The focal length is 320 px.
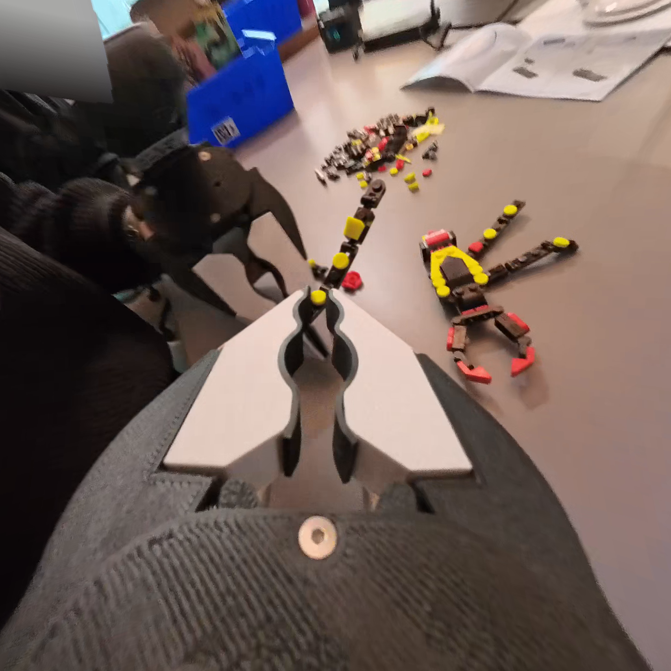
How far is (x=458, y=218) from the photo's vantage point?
0.269 metres

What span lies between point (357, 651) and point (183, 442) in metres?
0.047

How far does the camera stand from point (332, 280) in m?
0.157

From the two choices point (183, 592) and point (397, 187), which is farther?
point (397, 187)

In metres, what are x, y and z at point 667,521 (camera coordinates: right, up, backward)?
(0.133, -0.074, -0.139)

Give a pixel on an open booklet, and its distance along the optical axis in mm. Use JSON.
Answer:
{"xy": [535, 59], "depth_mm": 349}

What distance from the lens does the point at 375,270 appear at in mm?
270

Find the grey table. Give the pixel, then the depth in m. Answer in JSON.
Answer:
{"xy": [596, 349], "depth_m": 0.181}

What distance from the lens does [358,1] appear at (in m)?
0.595

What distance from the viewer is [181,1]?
503 mm

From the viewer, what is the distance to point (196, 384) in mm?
82

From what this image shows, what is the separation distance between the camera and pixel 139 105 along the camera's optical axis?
0.117m

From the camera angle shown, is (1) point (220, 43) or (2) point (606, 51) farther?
(1) point (220, 43)

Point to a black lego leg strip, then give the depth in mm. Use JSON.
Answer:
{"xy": [355, 231], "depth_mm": 151}

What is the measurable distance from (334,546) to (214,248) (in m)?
0.203

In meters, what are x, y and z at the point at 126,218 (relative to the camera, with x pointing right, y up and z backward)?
(-0.183, 0.103, -0.264)

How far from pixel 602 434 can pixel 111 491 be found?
199 millimetres

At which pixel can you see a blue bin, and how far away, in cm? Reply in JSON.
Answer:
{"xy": [240, 104], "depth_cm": 50.9}

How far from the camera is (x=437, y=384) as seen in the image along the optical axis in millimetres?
86

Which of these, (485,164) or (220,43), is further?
(220,43)
